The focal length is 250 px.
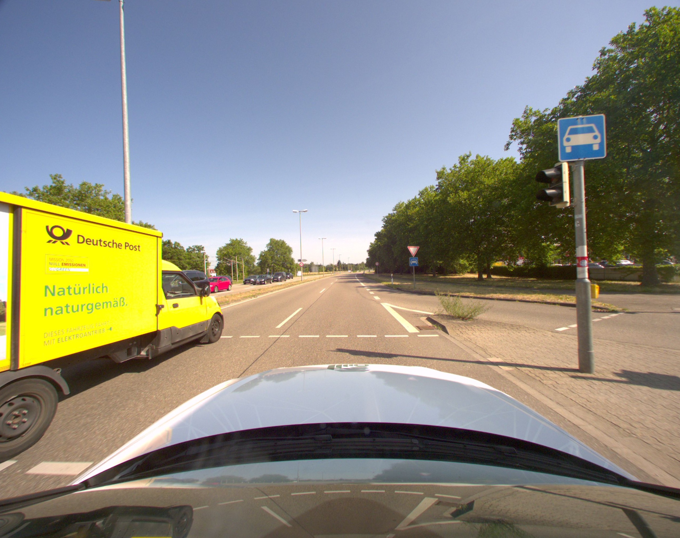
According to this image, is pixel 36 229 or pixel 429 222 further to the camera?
pixel 429 222

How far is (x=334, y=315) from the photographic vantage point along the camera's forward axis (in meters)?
8.75

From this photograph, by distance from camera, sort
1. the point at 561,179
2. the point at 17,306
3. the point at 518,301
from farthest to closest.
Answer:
the point at 518,301, the point at 561,179, the point at 17,306

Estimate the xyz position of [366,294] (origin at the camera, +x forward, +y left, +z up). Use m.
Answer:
(15.96, -1.34, -1.68)

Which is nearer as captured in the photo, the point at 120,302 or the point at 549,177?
the point at 120,302

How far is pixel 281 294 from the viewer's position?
57.9ft

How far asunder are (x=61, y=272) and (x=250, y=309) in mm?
8402

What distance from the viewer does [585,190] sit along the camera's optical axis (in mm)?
15327

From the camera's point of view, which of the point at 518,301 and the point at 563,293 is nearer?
the point at 518,301

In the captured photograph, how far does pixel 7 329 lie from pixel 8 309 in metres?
0.16

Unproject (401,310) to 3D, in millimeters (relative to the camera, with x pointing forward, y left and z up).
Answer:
(9467, -2106, -1577)

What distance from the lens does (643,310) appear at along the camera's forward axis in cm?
829

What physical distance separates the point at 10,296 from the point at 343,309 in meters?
8.40

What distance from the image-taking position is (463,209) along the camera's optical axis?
28.4 m

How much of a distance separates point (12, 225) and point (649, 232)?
853 inches

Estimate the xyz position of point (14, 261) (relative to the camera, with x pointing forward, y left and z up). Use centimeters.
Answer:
(220, 287, 5)

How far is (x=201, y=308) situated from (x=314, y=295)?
11188mm

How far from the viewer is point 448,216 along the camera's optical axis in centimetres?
3441

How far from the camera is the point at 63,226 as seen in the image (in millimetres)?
2595

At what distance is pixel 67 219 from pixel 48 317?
3.18 feet

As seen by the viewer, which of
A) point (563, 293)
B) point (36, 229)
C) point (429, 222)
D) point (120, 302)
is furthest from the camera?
point (429, 222)

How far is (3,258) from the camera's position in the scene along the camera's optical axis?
83.8 inches

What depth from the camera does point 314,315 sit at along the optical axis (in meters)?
8.61
